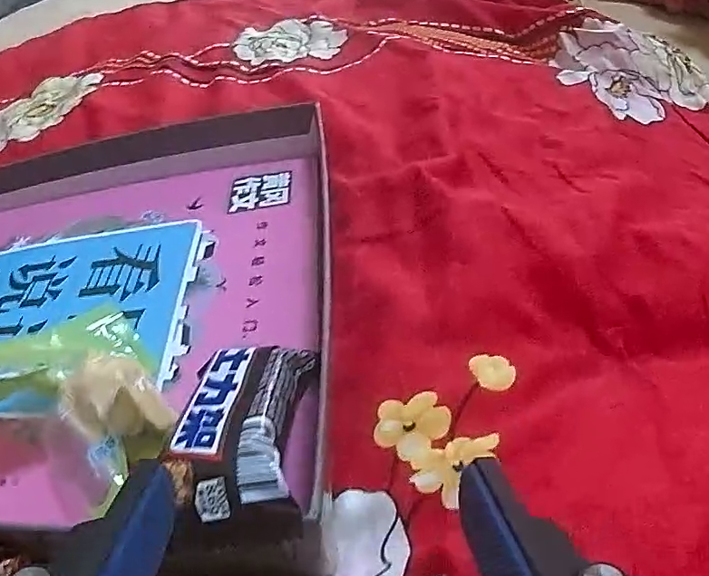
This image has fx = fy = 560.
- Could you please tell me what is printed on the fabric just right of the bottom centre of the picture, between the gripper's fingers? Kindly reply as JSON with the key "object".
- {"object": "yellow flowers"}
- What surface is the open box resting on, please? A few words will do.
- A red floral-patterned cloth.
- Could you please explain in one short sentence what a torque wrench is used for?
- A torque wrench is used to tighten bolts or nuts to a specific torque.
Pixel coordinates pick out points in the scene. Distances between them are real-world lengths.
- Could you work out the distance between point 125,494 and point 628,456? A rough figure will do. Write numbers in words.
- fourteen centimetres
- Quick one: depth of the chocolate bar at 245,432? A rough figure will do. Write numbers in words.
- thirteen centimetres
- Looking at this photo, what's the depth of point 560,458? A rough figure will do. Write numbers in words.
- fifteen centimetres
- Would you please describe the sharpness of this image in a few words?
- Somewhat soft and slightly blurry.
- Estimate the real-world distance between point 397,438 and the chocolate bar at 245,432. A rough figure will do. Write numbers in words.
- six centimetres
